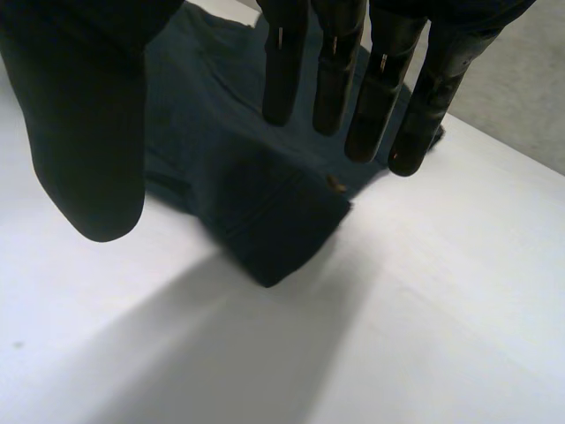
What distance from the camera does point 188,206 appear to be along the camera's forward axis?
228 millimetres

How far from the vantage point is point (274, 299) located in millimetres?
193

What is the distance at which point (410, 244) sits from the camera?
0.280 meters

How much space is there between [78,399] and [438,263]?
0.811 ft

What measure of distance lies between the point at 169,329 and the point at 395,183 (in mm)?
272

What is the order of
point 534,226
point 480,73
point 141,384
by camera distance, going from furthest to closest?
point 480,73, point 534,226, point 141,384

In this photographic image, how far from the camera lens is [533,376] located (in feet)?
0.704

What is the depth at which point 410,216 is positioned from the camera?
31.3 cm

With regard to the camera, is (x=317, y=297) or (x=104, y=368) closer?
(x=104, y=368)

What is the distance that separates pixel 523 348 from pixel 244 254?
198mm

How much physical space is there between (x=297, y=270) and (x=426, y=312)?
9.1 cm

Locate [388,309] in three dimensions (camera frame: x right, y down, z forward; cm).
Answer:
(6.9, 6.3, 21.7)

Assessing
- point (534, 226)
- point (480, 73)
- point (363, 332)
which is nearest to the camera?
point (363, 332)

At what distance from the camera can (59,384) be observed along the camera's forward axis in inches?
5.19

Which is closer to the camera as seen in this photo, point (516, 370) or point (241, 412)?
point (241, 412)

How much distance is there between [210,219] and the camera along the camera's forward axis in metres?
0.222

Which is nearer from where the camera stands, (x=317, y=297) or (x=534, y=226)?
(x=317, y=297)

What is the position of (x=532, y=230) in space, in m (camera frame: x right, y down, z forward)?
(0.279, 0.023, 0.380)

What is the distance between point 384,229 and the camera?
11.21 inches

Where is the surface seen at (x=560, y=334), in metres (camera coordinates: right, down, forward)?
(0.209, 0.093, 0.256)

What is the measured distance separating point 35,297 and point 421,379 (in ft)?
0.642

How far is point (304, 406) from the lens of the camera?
15.5 centimetres

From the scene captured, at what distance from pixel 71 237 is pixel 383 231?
0.217 metres
